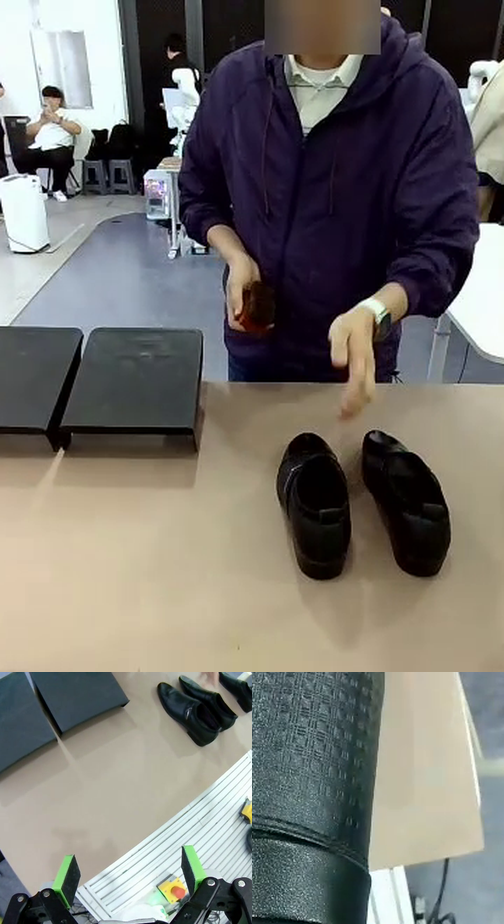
- Which is nearer to us in this shot, the point at 398,911 or the held shoe at 275,739?
= held shoe at 275,739
- Which is nearer to us in this shot, the point at 401,828 or the point at 257,917?
= point at 257,917
- Need depth of the point at 298,831 from the camera. Report lengths in inches. Digits only.
= 4.1
- Guess how far the point at 310,677 is from the lens. Report lengths in inches. Digits only.
= 4.5
- Range to the point at 301,791? Report lengths in inches. Digits only.
= 4.2
- Report the point-to-point distance between the held shoe at 275,739 and the point at 298,831. Report lengths in inches. Digits only.
= 0.9
- How far away does the point at 269,834 sit from the point where this was shot? Report lengths in inches. Digits only.
= 4.0
